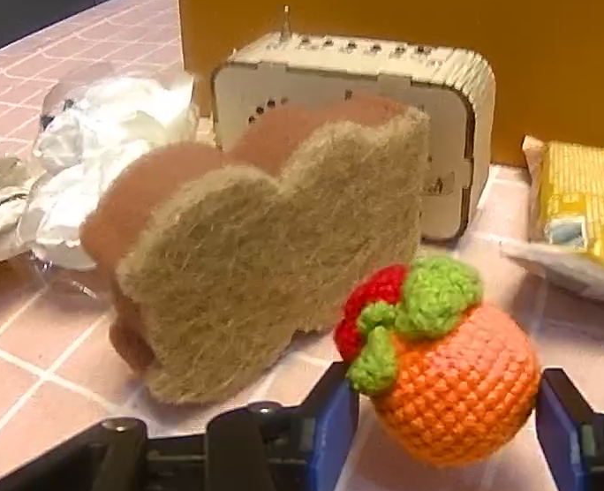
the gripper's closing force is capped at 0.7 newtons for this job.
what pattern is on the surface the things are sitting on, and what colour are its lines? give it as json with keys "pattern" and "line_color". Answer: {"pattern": "grid", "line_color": "white"}
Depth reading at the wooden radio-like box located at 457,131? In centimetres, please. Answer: 23.9
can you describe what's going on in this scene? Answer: a gripper with dark jaws is positioned around a small crocheted orange toy with green and red bits on top. behind it are a brown scalloped sponge, a pale wooden radio-like box, some crinkly clear and white plastic on the left and a yellow packet on the right. everything sits on a pinkish surface with a white grid pattern.
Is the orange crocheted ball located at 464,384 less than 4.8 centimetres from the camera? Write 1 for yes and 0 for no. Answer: 0
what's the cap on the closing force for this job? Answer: the closing force is capped at 0.7 newtons.
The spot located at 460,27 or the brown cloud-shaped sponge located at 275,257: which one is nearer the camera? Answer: brown cloud-shaped sponge
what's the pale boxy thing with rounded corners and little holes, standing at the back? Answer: a wooden radio-like box
